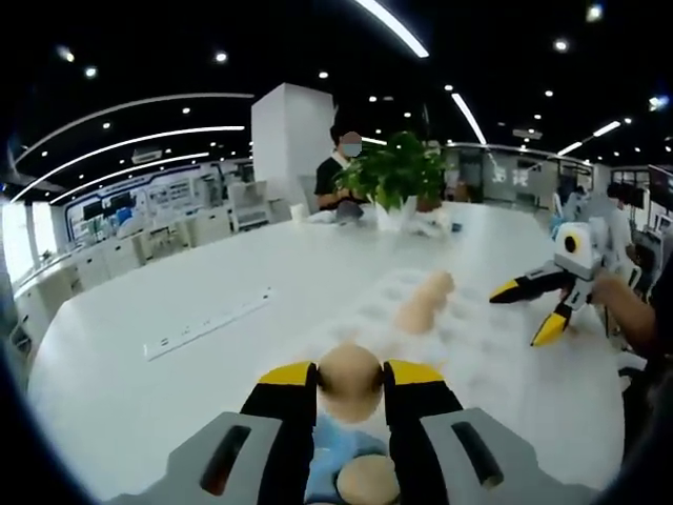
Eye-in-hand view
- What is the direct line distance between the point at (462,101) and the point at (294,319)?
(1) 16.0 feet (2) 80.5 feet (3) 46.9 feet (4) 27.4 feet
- 1
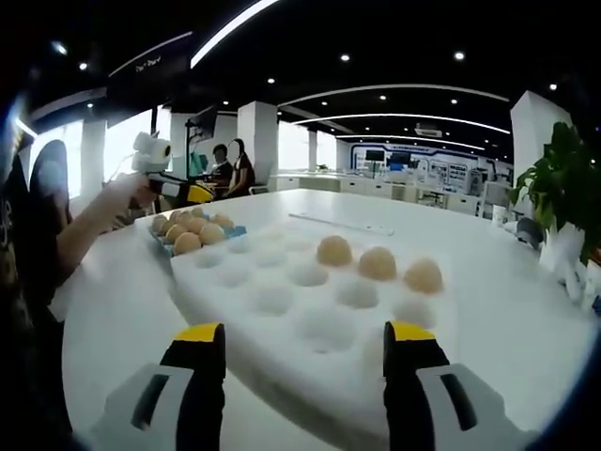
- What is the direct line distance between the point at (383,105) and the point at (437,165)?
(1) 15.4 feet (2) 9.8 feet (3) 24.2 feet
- 2
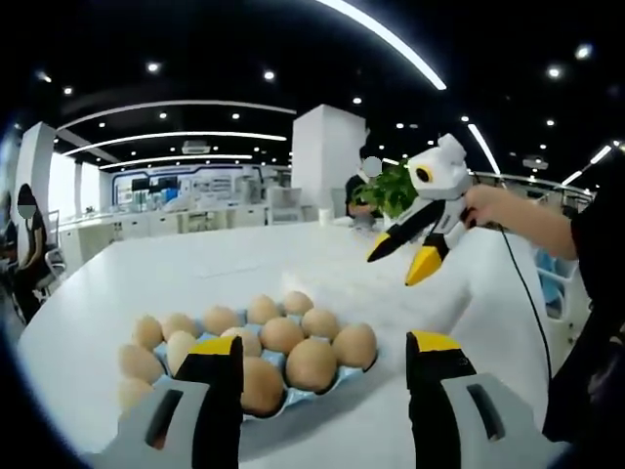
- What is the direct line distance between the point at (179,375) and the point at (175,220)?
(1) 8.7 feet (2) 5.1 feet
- 1
